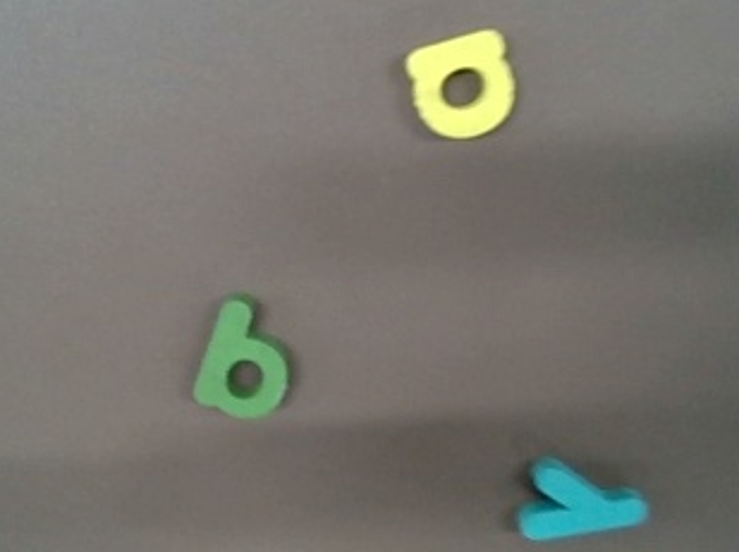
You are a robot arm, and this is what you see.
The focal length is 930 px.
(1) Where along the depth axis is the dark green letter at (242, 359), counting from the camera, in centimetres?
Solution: 25.6 centimetres
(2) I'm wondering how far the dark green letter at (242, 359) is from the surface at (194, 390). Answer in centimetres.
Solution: 1.7 centimetres
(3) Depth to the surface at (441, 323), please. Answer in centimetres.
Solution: 26.1 centimetres
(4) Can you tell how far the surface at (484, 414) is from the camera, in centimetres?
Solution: 26.8 centimetres
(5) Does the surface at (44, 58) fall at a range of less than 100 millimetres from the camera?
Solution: no
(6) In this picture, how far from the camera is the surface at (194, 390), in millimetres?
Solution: 258 millimetres
